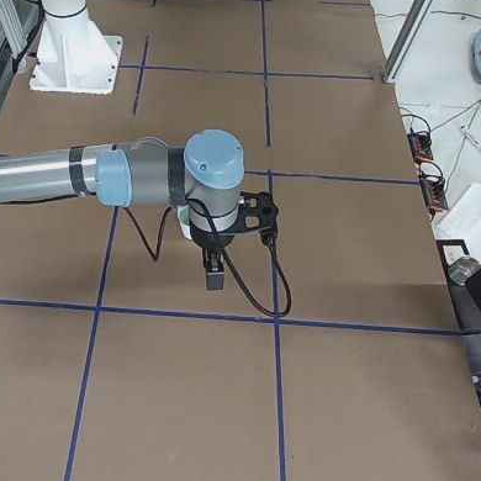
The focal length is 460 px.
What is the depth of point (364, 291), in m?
1.046
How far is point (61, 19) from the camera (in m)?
1.282
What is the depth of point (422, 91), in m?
1.567
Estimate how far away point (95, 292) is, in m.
1.043
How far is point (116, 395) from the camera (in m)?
0.920
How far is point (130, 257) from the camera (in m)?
1.090
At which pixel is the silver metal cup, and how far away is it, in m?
(460, 269), 1.084 m
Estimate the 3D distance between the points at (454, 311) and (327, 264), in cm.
28.9
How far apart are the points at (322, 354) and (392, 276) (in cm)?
26.2
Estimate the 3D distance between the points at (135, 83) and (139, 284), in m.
0.672
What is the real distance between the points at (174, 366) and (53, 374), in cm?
25.0
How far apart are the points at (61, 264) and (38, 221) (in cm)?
13.8
